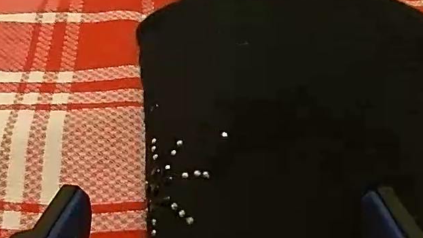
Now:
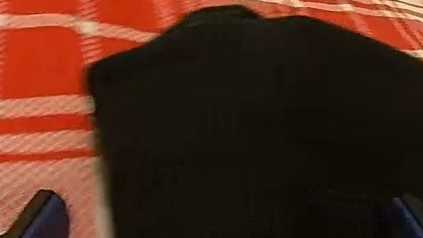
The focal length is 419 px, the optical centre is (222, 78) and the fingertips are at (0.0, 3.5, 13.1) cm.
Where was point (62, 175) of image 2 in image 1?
[117, 119]
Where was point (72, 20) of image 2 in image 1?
[137, 15]
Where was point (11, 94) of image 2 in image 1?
[84, 66]
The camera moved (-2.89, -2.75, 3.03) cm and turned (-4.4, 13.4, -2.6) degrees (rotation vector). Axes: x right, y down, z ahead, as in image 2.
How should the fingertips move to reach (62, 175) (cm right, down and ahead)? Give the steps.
Same point in image 1: (117, 119)
Lens distortion: noticeable, but triangulation still works here
With the camera's turn undone = (117, 119) rotated by (4.4, -13.4, 2.6) degrees = (4, 81)
Parallax in y = 81 - 175 = -94 px
Pixels from centre = 81 - 78 = 3 px
Depth = (focal length * move down - pixels from centre * move ahead) / parallax = (419 * (-2.75) - 3 * 3.03) / (-94) = (-1152.25 - 9.09) / (-94) = -1161.34 / (-94) = 12.4 cm
Right of the camera ~ -5.1 cm
Down from the camera ~ 3.1 cm
From the fingertips = (right, down, depth) - fingertips = (-5.1, 3.1, 12.4) - (0.0, 3.5, 13.1) = (-5.1, -0.4, -0.7) cm
If I closed now, would that point be between the fingertips? no
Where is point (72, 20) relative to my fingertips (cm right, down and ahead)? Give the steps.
Same point in image 1: (137, 15)
Lens distortion: small
With the camera's turn undone = (137, 15) rotated by (4.4, -13.4, 2.6) degrees = (30, -32)
Parallax in y = -32 - 20 = -52 px
Pixels from centre = -32 - 78 = -110 px
Depth = (focal length * move down - pixels from centre * move ahead) / parallax = (419 * (-2.75) - (-110) * 3.03) / (-52) = (-1152.25 - (-333.3)) / (-52) = -818.95 / (-52) = 15.7 cm
Right of the camera ~ -6.0 cm
Down from the camera ~ -2.3 cm
From the fingertips = (right, down, depth) - fingertips = (-6.0, -2.3, 15.7) - (0.0, 3.5, 13.1) = (-6.0, -5.8, 2.6) cm
If I closed now, would that point be between the fingertips? no
